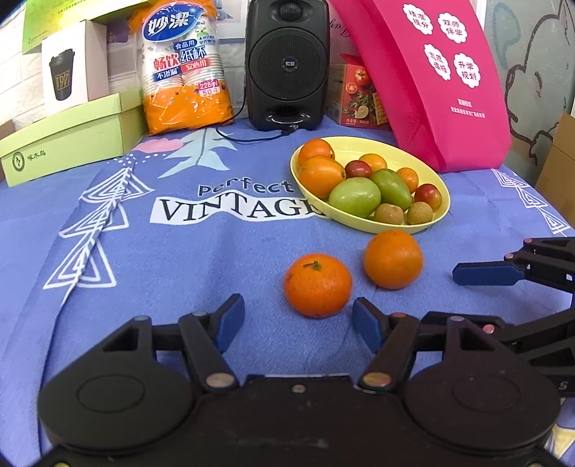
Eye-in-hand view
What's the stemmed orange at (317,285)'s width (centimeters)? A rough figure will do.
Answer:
4 centimetres
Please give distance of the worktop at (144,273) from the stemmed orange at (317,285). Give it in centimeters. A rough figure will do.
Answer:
12 centimetres
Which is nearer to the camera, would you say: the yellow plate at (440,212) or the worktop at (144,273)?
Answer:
the worktop
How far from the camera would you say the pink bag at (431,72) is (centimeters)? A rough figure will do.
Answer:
32 centimetres
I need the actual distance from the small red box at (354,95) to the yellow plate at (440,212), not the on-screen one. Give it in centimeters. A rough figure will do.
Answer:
26 centimetres
